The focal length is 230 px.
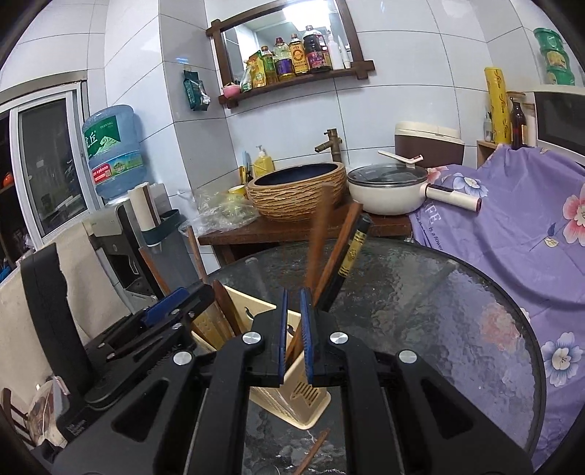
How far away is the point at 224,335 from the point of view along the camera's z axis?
24.8 centimetres

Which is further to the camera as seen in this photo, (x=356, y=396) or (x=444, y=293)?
(x=444, y=293)

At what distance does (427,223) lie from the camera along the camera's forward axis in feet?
1.97

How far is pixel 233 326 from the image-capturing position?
0.838 ft

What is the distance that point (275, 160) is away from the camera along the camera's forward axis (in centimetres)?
111.6

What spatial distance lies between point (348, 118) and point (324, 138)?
0.15 metres

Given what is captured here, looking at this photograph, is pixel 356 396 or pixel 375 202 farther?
pixel 375 202

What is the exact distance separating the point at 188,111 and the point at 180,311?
95.8 centimetres

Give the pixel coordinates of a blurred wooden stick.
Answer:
[319,234]

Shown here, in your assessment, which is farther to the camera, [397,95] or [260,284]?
[397,95]

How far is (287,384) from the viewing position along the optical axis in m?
0.14

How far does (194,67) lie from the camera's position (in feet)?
2.57

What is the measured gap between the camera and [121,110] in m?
0.62

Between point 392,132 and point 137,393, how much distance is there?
1126 millimetres

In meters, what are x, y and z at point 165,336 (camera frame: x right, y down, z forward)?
(-0.074, 0.059, 0.107)

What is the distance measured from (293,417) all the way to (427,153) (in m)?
0.86

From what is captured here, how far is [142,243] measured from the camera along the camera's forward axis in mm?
754

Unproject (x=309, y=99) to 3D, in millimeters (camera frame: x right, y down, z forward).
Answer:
(80, -646, 925)
